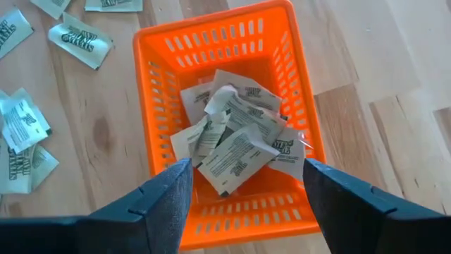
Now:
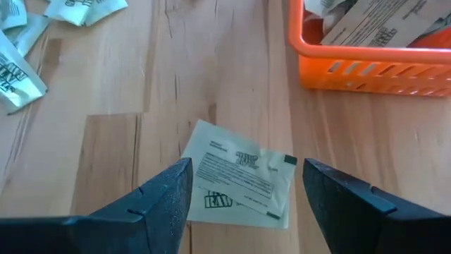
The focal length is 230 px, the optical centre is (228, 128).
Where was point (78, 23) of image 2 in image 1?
[26, 190]
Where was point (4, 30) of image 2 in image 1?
out of view
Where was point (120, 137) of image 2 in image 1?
out of view
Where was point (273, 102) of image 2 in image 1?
hidden
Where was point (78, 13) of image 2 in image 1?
[22, 182]
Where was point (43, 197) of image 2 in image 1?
out of view
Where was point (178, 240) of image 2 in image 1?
on the gripper
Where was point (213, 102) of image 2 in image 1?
hidden
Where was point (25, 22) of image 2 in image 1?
out of view
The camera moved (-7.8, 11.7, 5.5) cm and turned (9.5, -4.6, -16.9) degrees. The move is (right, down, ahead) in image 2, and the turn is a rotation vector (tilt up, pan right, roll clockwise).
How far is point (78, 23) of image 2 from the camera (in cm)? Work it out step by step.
In image 1: (26, 190)
Lens distortion: small
Without the rotation = (26, 190) rotated by (-9.5, 4.6, 16.9) degrees = (36, 168)
Parallax in y = 168 - 23 = 145 px
Pixels from centre = 168 - 128 = 40 px
Depth = (focal length × move down - pixels from centre × move ahead) / parallax = (230 × 11.7 - 40 × 5.5) / 145 = (2691 - 220) / 145 = 2471 / 145 = 17.0 cm
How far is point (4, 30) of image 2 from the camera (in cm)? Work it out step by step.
In image 1: out of view, so can't triangulate
Estimated depth ≈ 18.0 cm
